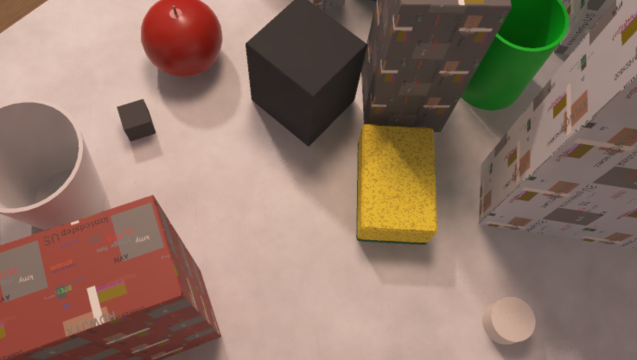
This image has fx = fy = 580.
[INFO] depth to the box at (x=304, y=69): 0.47 metres.
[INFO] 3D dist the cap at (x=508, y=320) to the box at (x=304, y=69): 0.27 metres.
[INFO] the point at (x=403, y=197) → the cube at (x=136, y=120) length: 0.25 metres.
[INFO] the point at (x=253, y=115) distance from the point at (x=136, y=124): 0.11 metres.
